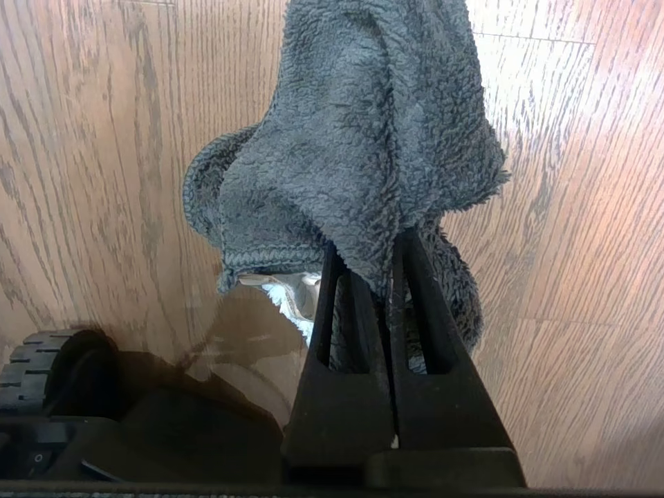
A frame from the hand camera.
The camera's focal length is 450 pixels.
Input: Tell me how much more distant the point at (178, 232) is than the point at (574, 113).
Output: About 0.08 meters further away.
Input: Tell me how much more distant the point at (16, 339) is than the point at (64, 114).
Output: About 0.11 meters further away.
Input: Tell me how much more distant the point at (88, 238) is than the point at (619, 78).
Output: About 0.10 meters further away.
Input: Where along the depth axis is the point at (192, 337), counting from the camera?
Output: I'd say 0.55 meters.
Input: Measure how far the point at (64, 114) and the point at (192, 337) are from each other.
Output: 0.28 meters
